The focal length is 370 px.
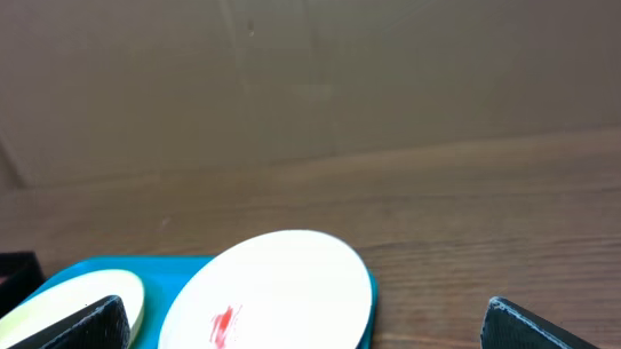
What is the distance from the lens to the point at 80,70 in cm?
72.1

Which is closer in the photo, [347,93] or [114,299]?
[114,299]

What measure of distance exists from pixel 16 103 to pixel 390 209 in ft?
2.79

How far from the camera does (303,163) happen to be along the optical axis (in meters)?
0.66

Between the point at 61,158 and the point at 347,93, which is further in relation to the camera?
the point at 61,158

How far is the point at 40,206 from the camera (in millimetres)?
765

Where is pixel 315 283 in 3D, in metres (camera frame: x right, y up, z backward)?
(0.004, -0.103, -0.350)

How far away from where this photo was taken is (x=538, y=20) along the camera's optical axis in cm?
49.5

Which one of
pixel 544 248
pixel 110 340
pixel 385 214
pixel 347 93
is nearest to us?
pixel 110 340

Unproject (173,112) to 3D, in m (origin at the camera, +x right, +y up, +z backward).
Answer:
(-0.264, 0.119, -0.709)

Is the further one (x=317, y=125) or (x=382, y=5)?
(x=317, y=125)

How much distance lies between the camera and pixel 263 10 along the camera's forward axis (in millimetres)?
581

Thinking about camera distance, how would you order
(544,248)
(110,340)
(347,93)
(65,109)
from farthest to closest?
(65,109), (347,93), (544,248), (110,340)

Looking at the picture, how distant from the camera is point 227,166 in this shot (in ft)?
2.38

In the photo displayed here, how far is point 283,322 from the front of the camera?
0.32 m

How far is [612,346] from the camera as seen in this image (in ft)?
0.83

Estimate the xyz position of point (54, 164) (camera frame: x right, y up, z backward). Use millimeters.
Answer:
(-607, 24, -862)

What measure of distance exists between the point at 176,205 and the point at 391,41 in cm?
43.0

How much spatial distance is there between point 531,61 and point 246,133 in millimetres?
464

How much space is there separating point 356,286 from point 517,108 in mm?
402

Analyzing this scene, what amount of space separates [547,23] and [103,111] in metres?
0.78

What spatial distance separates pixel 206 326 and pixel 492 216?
1.038 feet

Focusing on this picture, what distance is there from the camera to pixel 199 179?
2.306 ft
